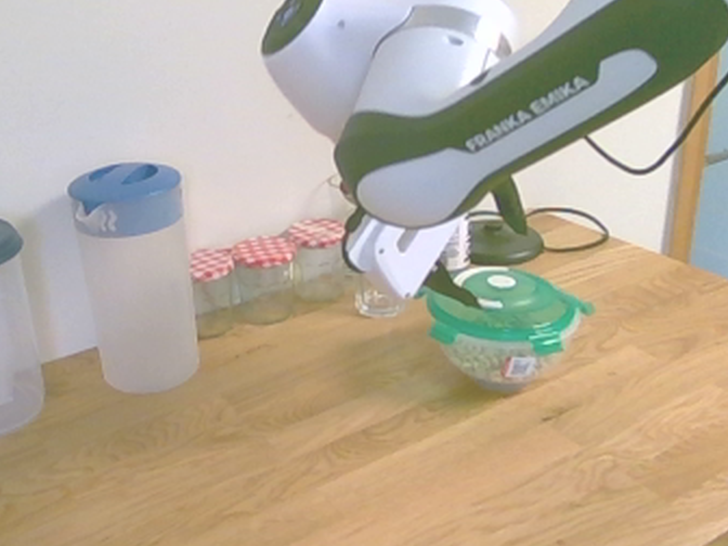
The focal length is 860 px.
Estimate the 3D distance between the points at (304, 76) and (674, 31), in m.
0.269
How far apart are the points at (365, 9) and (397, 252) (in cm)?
21.6
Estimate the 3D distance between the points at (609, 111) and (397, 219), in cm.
15.5
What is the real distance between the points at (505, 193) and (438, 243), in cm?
9.7
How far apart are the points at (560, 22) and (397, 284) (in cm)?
32.5
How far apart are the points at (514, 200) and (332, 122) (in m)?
0.244
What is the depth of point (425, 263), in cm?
74.2
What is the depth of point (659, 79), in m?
0.425
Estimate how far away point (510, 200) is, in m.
0.796
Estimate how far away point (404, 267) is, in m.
0.728
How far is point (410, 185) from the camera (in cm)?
53.1
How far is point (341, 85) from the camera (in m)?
0.618
